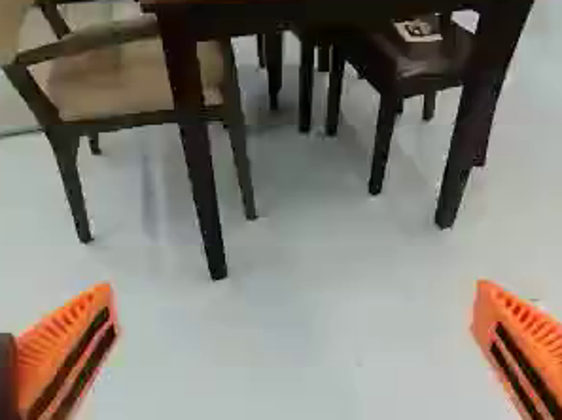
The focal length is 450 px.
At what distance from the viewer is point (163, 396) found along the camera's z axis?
0.977 meters

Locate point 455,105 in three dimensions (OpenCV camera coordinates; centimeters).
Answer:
(72.8, -44.2, 185.3)

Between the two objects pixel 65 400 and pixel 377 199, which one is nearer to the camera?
pixel 65 400

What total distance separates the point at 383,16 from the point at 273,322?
725 millimetres

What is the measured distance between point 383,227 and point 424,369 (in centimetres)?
45.3

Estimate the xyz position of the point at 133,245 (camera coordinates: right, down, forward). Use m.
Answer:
(-0.417, 0.097, 1.293)

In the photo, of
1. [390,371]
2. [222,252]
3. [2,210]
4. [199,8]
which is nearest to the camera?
[199,8]

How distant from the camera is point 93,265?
4.061 feet

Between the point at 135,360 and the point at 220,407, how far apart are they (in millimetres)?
229

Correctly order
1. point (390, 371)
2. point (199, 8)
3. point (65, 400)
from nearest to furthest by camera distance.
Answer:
1. point (65, 400)
2. point (199, 8)
3. point (390, 371)

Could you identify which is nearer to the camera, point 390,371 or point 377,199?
point 390,371

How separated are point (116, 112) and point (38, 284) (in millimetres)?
499

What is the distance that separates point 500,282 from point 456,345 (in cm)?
24.7

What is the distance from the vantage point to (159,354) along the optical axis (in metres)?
1.045

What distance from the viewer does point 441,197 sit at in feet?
4.222

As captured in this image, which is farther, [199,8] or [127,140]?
[127,140]

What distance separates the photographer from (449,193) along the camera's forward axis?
4.132 ft

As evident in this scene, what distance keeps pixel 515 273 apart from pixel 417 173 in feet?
1.538

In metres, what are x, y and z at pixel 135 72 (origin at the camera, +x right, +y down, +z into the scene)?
(-0.360, -0.342, 1.123)

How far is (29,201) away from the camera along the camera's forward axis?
143.7cm

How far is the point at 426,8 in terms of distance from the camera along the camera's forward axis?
2.793 feet

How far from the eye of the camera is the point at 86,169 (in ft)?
5.101

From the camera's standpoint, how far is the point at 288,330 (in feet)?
3.575
